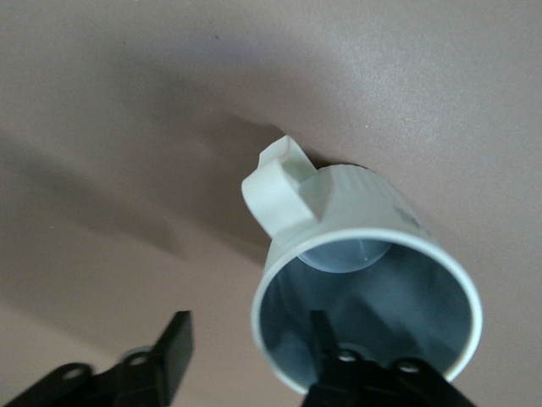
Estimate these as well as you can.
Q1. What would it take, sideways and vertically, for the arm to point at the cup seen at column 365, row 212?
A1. 4.4 centimetres right / 6.2 centimetres up

